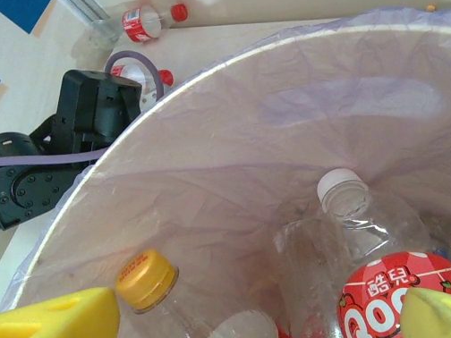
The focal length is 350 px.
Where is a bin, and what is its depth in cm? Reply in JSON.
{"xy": [421, 100], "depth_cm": 14.9}
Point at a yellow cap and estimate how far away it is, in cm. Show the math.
Pixel: (146, 279)
Edges: (125, 300), (166, 259)
Apparent span = √((166 − 125)² + (300 − 259)²) = 58 px
Actual span ≈ 2.9 cm
Depth = focal length × actual span / apparent span = 350 × 2.9 / 58 = 17.5 cm
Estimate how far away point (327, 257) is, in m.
0.203
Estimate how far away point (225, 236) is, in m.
0.252
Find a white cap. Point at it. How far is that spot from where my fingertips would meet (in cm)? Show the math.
Where the fingertips would meet: pixel (260, 306), depth ≈ 9.4 cm
White cap: pixel (335, 176), depth ≈ 22.0 cm
Forward = object depth − fingertip depth = 22.0 − 9.4 = 12.6 cm
Right of the fingertips ≈ 4.9 cm
Down from the fingertips ≈ -3.6 cm
Straight-line distance = √(forward² + right² + down²) = √(12.6² + 4.9² + (-3.6)²) = 14.0 cm
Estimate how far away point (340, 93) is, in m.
0.165
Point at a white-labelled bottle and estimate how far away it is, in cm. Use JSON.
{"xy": [140, 24], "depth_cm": 67.4}
